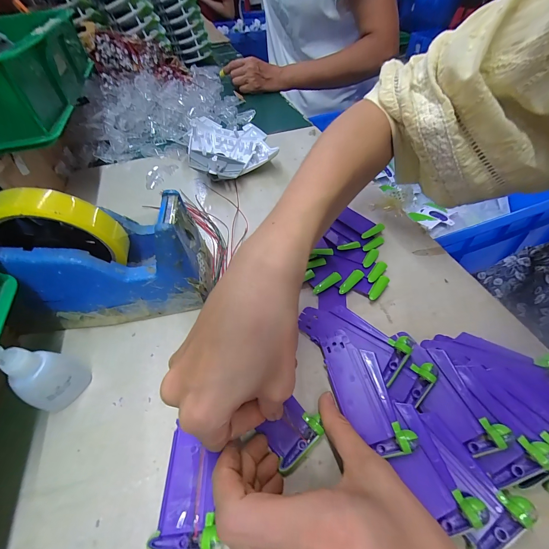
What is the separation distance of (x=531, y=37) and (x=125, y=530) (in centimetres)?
38.7

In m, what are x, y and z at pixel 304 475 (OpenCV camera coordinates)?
(0.020, 0.132, 0.180)

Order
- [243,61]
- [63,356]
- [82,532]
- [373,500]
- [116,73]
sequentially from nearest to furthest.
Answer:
[373,500] < [82,532] < [63,356] < [116,73] < [243,61]

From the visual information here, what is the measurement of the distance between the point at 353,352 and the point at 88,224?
22.5cm

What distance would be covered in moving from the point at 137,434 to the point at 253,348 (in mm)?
137

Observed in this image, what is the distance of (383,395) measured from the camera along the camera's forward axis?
0.642 feet

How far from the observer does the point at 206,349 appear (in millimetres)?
141

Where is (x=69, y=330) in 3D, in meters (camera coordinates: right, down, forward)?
(-0.192, 0.053, 0.255)

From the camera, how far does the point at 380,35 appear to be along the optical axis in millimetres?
537

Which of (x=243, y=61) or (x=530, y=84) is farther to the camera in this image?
(x=243, y=61)

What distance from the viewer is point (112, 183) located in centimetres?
41.0

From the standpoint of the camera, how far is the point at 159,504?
0.568 feet

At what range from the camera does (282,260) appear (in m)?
0.146

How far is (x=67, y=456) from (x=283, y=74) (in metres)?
0.712

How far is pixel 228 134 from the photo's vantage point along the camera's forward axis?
48.4cm

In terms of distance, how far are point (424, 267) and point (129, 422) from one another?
304mm

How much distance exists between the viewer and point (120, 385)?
223 millimetres

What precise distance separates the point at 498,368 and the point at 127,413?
0.282 m

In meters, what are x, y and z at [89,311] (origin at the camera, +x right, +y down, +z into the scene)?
(-0.164, 0.033, 0.243)

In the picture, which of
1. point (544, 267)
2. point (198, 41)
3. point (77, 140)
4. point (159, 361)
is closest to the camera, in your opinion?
point (159, 361)

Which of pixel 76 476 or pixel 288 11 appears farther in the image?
pixel 288 11

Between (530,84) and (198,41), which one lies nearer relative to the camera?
(530,84)

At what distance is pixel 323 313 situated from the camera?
24.4 cm
